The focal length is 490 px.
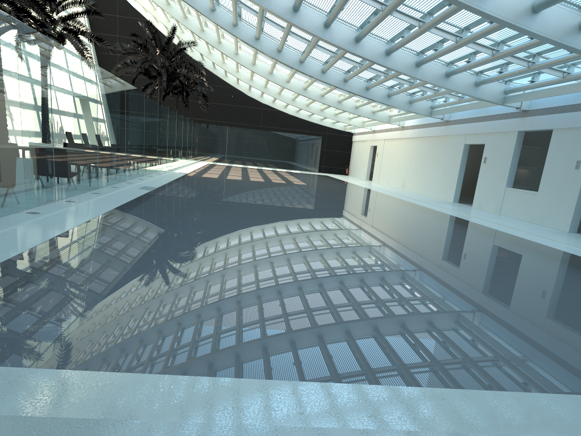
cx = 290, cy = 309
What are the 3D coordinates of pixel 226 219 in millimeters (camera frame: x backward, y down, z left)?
(-9223, -1690, 1201)

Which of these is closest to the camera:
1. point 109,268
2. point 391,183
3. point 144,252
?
point 109,268

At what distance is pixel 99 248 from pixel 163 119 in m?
16.5

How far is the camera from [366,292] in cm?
512

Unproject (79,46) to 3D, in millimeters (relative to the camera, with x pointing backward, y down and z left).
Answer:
(-18179, -9690, 7767)

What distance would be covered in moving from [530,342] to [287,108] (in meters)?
36.5

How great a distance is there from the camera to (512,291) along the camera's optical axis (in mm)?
5850

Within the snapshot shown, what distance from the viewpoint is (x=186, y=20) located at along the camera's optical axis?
2409cm

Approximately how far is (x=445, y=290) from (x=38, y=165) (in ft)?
21.9

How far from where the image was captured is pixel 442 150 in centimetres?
2142

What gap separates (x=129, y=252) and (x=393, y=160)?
2502cm

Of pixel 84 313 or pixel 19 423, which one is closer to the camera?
pixel 19 423

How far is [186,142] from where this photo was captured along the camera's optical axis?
96.4 feet

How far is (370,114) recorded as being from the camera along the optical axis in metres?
26.2

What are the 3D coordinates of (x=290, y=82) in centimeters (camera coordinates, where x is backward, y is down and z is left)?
(-2539, -1170, -1)

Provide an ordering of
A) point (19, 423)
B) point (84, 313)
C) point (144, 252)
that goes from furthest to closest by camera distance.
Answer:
point (144, 252) > point (84, 313) > point (19, 423)

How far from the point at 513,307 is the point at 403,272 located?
1487 millimetres

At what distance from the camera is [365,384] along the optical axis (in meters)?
3.01

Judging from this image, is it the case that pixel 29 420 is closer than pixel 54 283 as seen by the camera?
Yes

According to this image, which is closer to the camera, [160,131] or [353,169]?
[160,131]

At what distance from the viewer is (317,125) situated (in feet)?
125

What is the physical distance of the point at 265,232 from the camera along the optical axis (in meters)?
8.22

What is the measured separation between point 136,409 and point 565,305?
4.89 metres
